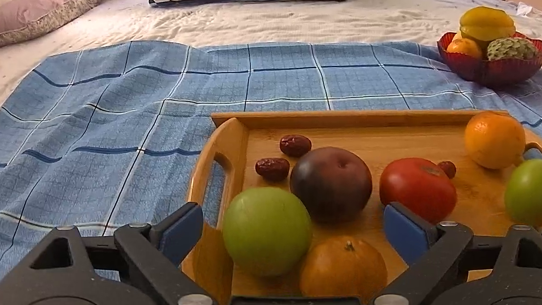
Operator: When pixel columns are numbered from the right, which object has the smaller column index, the green fruit near <265, 223> or the orange near <494, 139>?
A) the green fruit
B) the orange
Robot: B
Operator: Suppose the image is a map with north at the top. Is the orange near <494, 139> north of the green fruit near <265, 223>?
A) no
B) yes
Robot: B
Operator: Facing the same way as the lens, would the blue checked cloth near <96, 143> be off to your left or right?
A) left
B) right
Robot: A
Operator: After a horizontal flip of the picture, which one should I tell a viewer is the leftmost, the green fruit near <265, 223> or the orange near <494, 139>?
A) the orange
B) the green fruit
Robot: A
